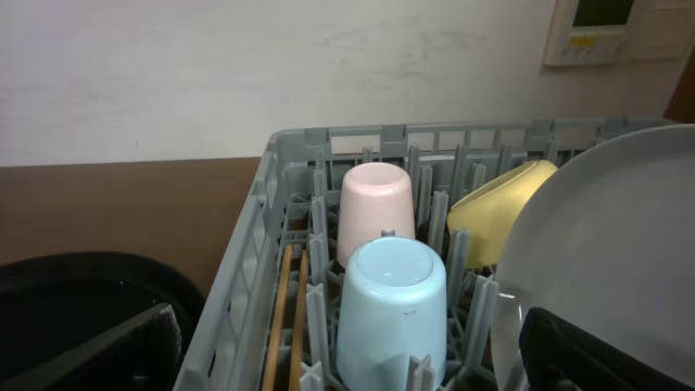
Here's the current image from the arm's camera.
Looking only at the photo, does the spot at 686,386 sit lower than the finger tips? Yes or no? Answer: Yes.
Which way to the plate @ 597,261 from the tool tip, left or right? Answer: Hmm, right.
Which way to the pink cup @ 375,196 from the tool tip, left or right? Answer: Hmm, right.
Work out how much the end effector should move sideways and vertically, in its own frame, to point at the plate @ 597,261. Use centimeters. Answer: Aligning the claw with the plate @ 597,261 in the gripper frame takes 14.5 cm to the right and 4.7 cm down.
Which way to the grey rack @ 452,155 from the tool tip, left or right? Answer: Hmm, right.
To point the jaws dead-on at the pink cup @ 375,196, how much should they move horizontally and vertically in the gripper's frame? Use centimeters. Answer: The sideways and vertical offset from the gripper's axis to the pink cup @ 375,196 is 2.4 cm to the right and 4.9 cm down.
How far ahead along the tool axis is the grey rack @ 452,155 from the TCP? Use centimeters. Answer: Estimated 33.4 cm.
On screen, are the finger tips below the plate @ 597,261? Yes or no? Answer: Yes.
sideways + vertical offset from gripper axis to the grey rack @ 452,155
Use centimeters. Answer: Move 12.7 cm to the right and 6.2 cm down.
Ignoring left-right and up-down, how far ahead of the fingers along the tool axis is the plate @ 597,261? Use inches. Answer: Approx. 3.8 in.
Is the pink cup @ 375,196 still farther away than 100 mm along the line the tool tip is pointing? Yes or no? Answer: yes
